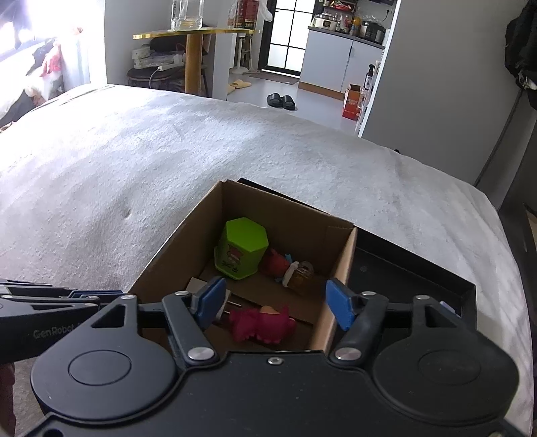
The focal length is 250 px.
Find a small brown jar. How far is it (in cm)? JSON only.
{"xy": [302, 274], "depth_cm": 26.5}
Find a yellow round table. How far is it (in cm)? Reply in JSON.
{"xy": [191, 32], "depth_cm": 64.4}
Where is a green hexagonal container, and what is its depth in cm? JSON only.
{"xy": [242, 248], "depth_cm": 24.7}
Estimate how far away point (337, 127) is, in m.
1.845
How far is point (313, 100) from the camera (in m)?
2.290
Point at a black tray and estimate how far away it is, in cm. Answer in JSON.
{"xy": [402, 269], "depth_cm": 33.2}
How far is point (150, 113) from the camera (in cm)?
62.1
